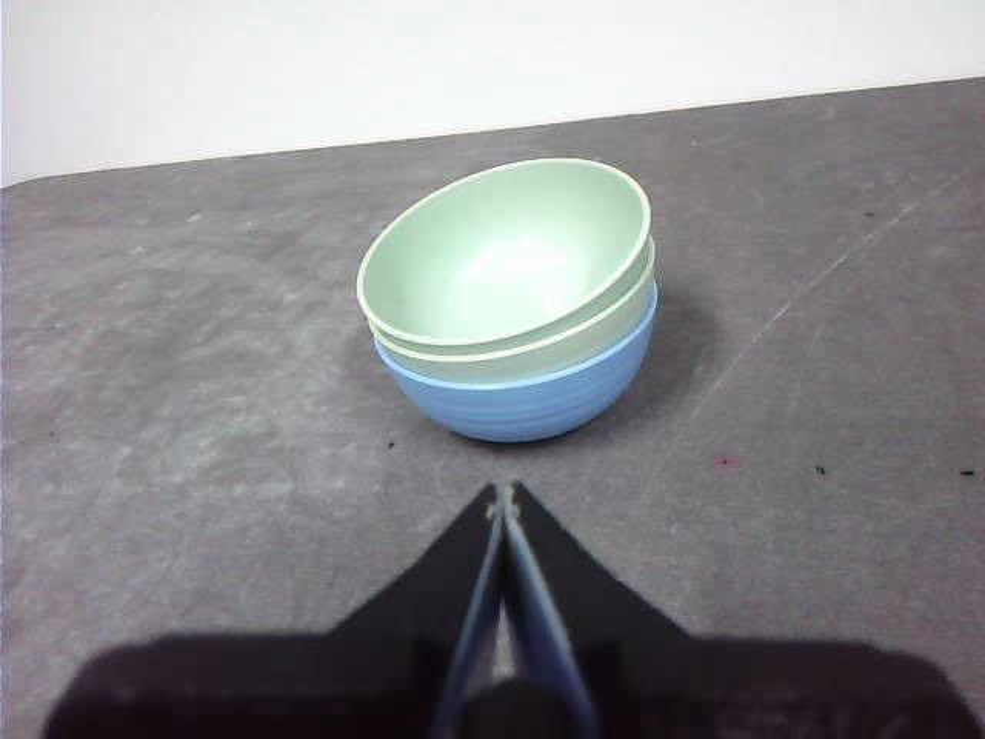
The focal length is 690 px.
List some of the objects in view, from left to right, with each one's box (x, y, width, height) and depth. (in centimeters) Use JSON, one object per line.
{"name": "light green bowl", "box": [357, 159, 292, 195], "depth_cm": 38.3}
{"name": "blue bowl", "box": [374, 283, 285, 159], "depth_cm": 28.9}
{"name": "light green bowl", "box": [374, 242, 282, 141], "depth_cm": 27.9}

